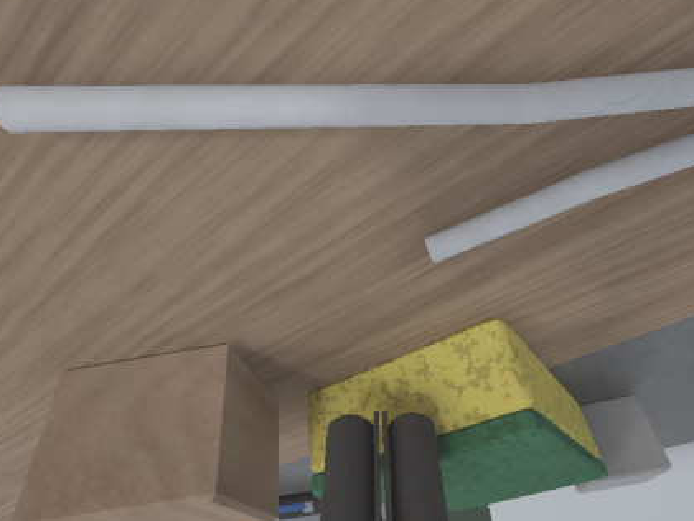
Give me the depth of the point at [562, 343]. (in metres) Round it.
It's 0.13 m away.
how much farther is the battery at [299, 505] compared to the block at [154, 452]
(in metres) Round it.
Depth difference is 0.17 m.
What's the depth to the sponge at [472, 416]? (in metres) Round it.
Its depth is about 0.10 m.
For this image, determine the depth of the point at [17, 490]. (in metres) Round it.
I'd say 0.19 m.
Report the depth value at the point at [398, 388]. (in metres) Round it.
About 0.12 m.
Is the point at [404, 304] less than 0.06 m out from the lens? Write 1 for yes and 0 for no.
0
